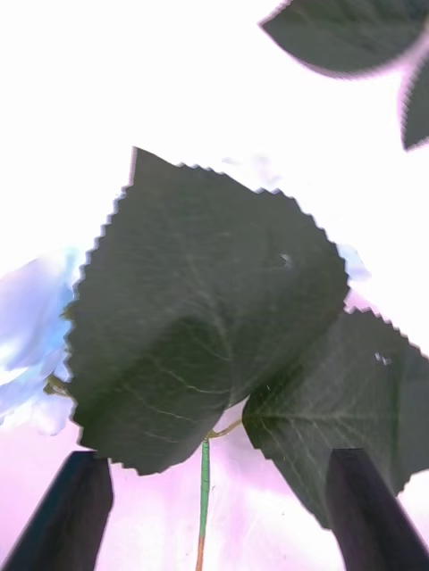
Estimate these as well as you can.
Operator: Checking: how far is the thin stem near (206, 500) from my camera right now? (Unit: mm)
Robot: Approx. 179 millimeters
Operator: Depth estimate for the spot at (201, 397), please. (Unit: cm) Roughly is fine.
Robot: Approx. 10 centimeters
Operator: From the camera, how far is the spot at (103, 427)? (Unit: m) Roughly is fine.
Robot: Approx. 0.09 meters
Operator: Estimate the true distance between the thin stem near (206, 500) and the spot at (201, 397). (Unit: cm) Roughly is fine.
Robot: Approx. 11 centimeters
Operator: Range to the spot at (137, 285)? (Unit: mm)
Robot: Approx. 92 millimeters
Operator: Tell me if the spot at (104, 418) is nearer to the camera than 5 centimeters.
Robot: No
